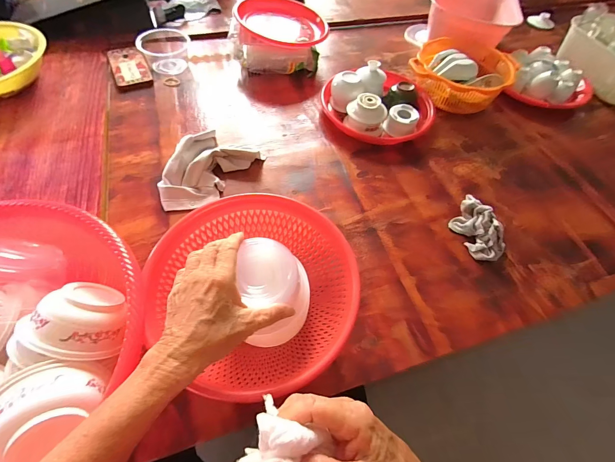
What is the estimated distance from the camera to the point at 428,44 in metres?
0.773

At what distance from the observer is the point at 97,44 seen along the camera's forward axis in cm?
81.3

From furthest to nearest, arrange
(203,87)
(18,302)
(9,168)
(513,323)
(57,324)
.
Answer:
(203,87) → (9,168) → (513,323) → (18,302) → (57,324)

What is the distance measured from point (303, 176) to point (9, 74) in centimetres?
62.4

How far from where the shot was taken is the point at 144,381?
235 millimetres

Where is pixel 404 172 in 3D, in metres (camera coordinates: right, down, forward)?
(0.195, -0.117, 0.614)

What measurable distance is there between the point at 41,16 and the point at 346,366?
1037 mm

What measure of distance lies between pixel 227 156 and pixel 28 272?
337 millimetres

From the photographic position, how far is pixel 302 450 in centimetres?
21.3

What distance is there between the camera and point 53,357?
1.012ft

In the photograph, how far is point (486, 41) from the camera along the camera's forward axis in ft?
2.631

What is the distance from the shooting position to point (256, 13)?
74.7 centimetres

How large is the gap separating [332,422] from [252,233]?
0.305 metres

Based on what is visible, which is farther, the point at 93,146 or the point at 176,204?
the point at 93,146

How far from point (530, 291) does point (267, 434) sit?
1.574 feet

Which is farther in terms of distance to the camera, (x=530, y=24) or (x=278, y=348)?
(x=530, y=24)

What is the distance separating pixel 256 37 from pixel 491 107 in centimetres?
59.5

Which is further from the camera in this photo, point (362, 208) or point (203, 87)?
point (203, 87)

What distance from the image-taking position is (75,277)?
1.512ft

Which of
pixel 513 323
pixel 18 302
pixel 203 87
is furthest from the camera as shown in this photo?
pixel 203 87

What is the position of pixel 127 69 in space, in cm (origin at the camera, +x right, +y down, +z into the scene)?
(-41.9, -37.7, 71.4)

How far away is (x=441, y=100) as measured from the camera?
2.277 feet

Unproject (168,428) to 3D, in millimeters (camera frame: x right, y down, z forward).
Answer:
(-166, 235, 366)
